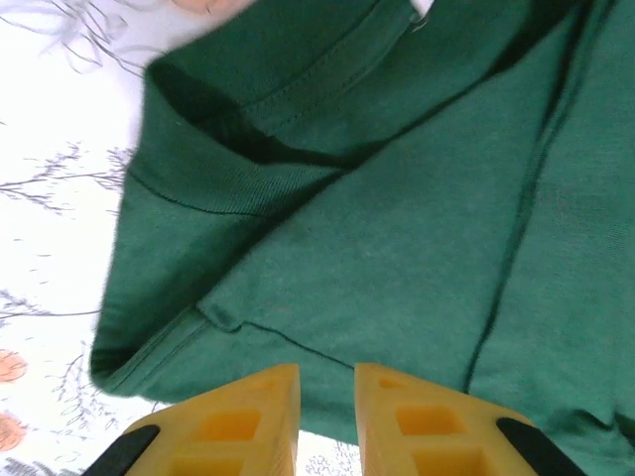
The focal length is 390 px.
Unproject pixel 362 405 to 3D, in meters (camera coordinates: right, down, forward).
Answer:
(0.008, 0.033, 0.077)

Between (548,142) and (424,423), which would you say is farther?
(548,142)

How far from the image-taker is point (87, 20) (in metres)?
0.10

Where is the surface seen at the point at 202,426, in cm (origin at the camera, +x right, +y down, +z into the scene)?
(-2.1, 3.3, 6.7)

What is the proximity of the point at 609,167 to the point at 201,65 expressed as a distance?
0.14m

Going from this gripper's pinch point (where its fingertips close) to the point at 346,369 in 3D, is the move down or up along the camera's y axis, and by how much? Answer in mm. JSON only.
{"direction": "down", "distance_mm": 23}

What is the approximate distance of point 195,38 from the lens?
0.353ft

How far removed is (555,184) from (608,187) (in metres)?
0.02

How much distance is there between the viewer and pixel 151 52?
10.8cm

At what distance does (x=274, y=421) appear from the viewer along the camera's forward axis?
0.212 ft

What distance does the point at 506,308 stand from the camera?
0.529 ft

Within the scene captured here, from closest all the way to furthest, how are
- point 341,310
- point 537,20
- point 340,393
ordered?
point 537,20 < point 341,310 < point 340,393

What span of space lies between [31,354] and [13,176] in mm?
74

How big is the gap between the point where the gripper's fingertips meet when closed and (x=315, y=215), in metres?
0.05

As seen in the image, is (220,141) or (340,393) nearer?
(220,141)

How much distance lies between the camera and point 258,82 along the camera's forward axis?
0.11 m

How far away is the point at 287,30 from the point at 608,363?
20.3 centimetres

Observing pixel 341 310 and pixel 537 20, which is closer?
pixel 537 20

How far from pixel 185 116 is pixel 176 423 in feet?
0.27

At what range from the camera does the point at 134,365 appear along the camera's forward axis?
0.13 meters

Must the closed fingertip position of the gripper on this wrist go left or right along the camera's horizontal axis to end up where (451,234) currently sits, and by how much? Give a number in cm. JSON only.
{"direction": "right", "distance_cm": 4.7}

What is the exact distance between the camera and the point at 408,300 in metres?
0.15

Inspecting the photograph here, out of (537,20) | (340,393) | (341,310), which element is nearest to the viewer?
(537,20)

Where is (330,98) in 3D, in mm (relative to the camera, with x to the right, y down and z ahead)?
(3, -42, 117)

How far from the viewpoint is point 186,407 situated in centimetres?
7.0

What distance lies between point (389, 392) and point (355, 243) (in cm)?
6.5

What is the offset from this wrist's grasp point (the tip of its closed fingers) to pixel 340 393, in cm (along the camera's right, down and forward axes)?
(0.7, 3.7, 8.3)
